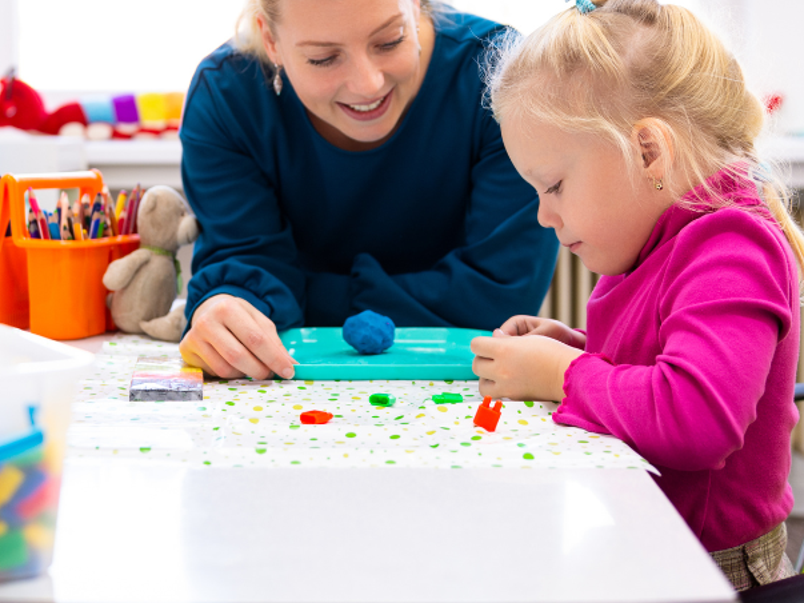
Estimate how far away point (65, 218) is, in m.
1.118
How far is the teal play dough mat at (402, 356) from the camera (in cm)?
93.9
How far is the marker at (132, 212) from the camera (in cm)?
121.5
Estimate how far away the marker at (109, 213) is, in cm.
117.8
